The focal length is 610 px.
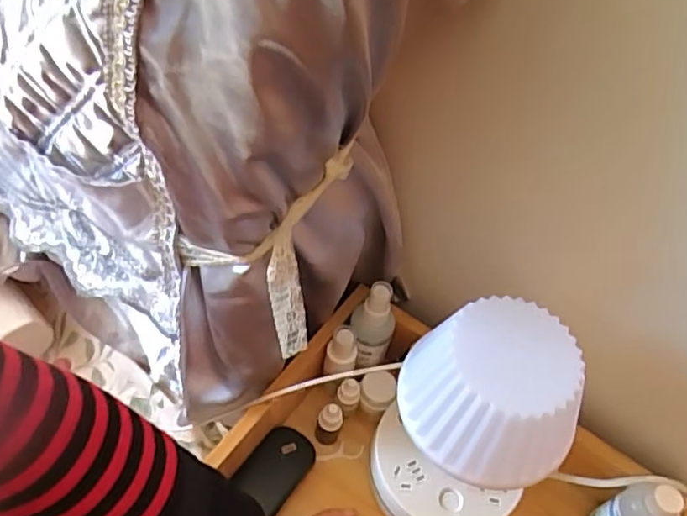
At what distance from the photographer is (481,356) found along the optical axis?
0.36m

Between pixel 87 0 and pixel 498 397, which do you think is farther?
pixel 498 397

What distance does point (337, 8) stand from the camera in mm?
283

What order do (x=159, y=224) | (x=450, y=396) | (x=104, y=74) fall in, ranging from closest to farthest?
(x=104, y=74) → (x=450, y=396) → (x=159, y=224)

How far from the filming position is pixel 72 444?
0.32 meters

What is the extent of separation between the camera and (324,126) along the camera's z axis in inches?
13.42

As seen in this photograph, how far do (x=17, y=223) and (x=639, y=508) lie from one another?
1.907 ft

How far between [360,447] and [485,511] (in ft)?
0.41

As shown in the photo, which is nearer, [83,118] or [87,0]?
[87,0]

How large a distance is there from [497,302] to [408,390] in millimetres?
83

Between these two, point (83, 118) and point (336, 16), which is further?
point (83, 118)

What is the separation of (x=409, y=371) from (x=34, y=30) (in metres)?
0.31

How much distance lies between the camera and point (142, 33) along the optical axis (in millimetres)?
312

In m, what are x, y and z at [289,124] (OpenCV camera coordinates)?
(-0.029, -0.071, 0.321)

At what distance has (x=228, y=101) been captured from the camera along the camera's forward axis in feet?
1.02

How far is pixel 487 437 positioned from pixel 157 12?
293mm

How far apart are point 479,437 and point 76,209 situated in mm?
342

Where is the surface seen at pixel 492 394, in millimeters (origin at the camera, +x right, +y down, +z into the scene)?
(85, 78, 350)

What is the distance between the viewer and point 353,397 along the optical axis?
0.53 metres

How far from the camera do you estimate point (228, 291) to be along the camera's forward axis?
419 mm

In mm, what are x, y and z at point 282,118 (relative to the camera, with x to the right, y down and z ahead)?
(-32, -73, 315)

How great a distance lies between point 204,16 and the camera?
0.960 feet

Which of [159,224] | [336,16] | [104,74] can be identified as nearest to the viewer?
[336,16]
